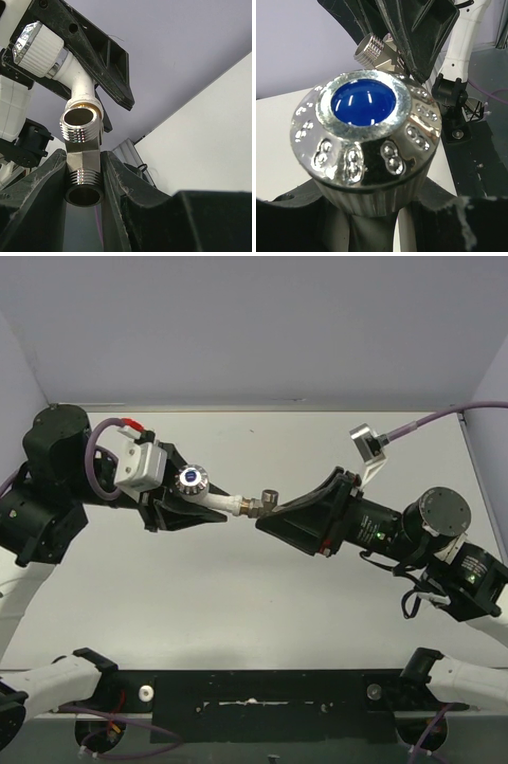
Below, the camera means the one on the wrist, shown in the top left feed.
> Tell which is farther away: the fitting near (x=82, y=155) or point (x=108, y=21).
Point (x=108, y=21) is further away.
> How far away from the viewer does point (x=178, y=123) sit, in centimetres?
About 78.6 cm from the camera.
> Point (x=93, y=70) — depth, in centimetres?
Around 18.1 cm.
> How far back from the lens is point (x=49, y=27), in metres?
About 0.179 m from the camera.
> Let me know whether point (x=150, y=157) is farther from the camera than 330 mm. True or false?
true
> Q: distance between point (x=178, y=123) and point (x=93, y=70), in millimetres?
approx 637 mm
